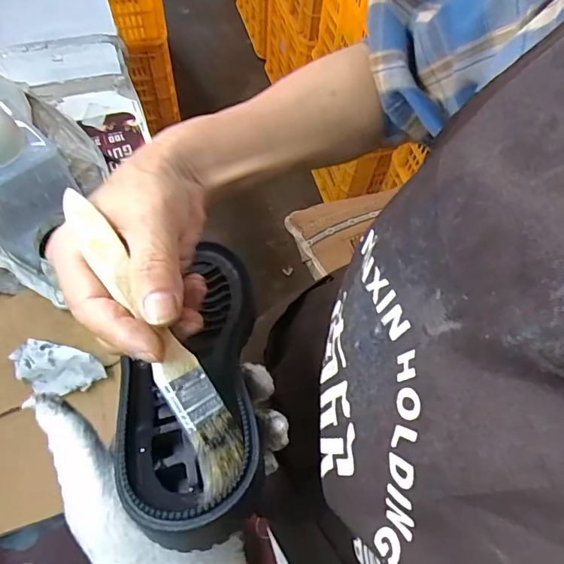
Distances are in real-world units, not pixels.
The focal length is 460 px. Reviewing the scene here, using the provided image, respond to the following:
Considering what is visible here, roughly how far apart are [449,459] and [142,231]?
6.18 inches

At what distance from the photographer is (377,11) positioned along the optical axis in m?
0.306

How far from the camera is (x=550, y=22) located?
203mm

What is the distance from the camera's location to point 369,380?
0.206 meters

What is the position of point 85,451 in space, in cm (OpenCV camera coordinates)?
(-9.5, 8.2, 22.0)

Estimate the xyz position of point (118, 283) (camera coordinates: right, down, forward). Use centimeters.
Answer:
(-7.5, 0.1, 21.0)

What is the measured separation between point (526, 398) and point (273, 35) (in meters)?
1.930

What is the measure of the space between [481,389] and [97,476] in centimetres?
17.5

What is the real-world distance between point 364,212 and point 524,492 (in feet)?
2.445

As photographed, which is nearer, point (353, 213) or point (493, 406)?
point (493, 406)

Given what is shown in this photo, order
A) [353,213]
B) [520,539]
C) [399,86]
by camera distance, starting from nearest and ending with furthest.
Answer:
[520,539]
[399,86]
[353,213]

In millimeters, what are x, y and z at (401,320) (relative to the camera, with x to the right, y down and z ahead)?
(49, 16, 186)

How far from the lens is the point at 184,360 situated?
0.692 ft

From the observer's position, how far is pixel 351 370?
22.4 cm

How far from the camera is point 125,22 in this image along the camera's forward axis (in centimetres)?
138.8

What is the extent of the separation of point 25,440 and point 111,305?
1.128 feet

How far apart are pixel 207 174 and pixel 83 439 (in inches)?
6.31

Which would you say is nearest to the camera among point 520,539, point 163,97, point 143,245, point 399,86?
point 520,539

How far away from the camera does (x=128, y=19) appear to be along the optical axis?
4.520 feet

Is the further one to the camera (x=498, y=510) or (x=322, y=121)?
(x=322, y=121)

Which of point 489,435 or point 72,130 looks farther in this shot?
point 72,130

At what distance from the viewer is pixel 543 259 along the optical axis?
0.377ft

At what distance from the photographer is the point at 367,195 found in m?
0.875
